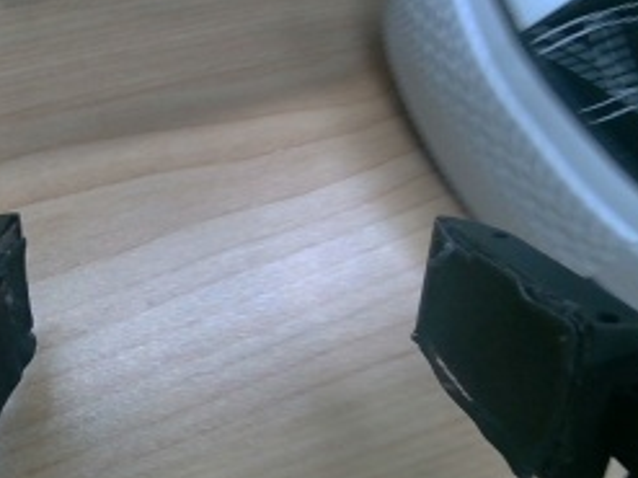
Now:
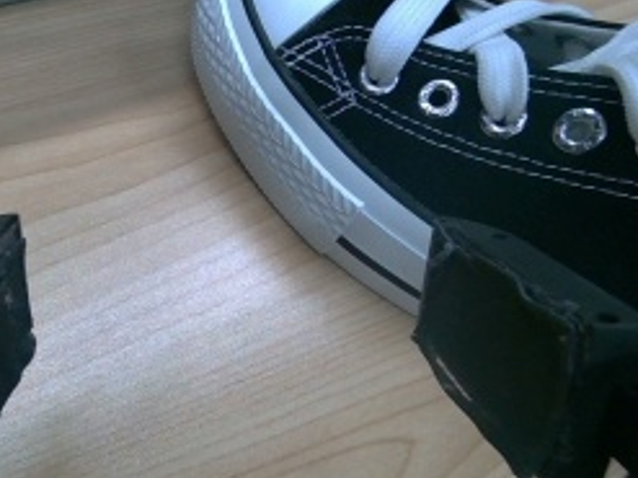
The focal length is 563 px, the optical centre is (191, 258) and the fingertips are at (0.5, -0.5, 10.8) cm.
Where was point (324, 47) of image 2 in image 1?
[595, 31]
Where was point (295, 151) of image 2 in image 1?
[541, 164]
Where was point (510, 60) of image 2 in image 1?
out of view
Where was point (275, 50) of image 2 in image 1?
[521, 33]
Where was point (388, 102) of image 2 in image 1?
out of view
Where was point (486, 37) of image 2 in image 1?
out of view
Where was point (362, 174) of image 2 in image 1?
out of view
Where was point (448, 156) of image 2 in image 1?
out of view
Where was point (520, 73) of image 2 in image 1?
out of view
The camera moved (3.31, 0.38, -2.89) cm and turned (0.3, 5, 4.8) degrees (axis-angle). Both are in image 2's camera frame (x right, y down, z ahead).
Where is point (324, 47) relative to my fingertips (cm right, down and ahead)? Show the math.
In image 1: (595, 31)
Lens distortion: small
With the camera's turn undone = (595, 31) rotated by (-0.3, -5, -4.8) degrees = (505, 17)
Disparity in x = 505 − 324 = 181 px
Pixels from centre = 505 − 191 = 314 px
Depth = (focal length × move right − pixels from centre × move ahead) ÷ disparity = (563 × 3.31 − 314 × (-2.89)) ÷ 181 = (1863.53 − (-907.46)) ÷ 181 = 2770.99 ÷ 181 = 15.3 cm
Right of the camera = (x − centre x) × depth ÷ focal length = (324 − 191) × 15.3 ÷ 563 = 3.6 cm
Down from the camera = (y − centre y) × depth ÷ focal length = (47 − 258) × 15.3 ÷ 563 = -5.7 cm
From the fingertips = (right, down, depth) − fingertips = (3.6, -5.7, 15.3) − (0.5, -0.5, 10.8) = (3.1, -5.2, 4.5) cm
Is that point where the fingertips would close? no
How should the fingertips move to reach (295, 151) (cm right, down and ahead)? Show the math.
In image 1: (541, 164)
Lens distortion: small
With the camera's turn undone = (541, 164) rotated by (-0.3, -5, -4.8) degrees = (468, 146)
Disparity in x = 468 − 295 = 173 px
Pixels from centre = 468 − 191 = 277 px
Depth = (focal length × move right − pixels from centre × move ahead) ÷ disparity = (563 × 3.31 − 277 × (-2.89)) ÷ 173 = (1863.53 − (-800.53)) ÷ 173 = 2664.06 ÷ 173 = 15.4 cm
Right of the camera = (x − centre x) × depth ÷ focal length = (295 − 191) × 15.4 ÷ 563 = 2.8 cm
Down from the camera = (y − centre y) × depth ÷ focal length = (151 − 258) × 15.4 ÷ 563 = -2.9 cm
From the fingertips = (right, down, depth) − fingertips = (2.8, -2.9, 15.4) − (0.5, -0.5, 10.8) = (2.3, -2.4, 4.6) cm
Is that point where the fingertips would close? no
